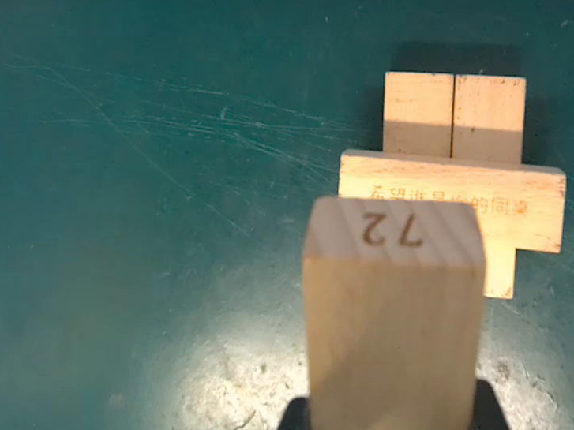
For this image, determine the depth of the spot at (125,57). I need it in mm. Digits only.
224
is the spot at (450,128) more distant from the lens than the spot at (209,215)
True or false?
false
I'm trying to tell which is farther from the camera, the spot at (549,196) or the spot at (523,372).
spot at (523,372)
please estimate depth for the spot at (61,212)
I need it in mm. Digits only.
248
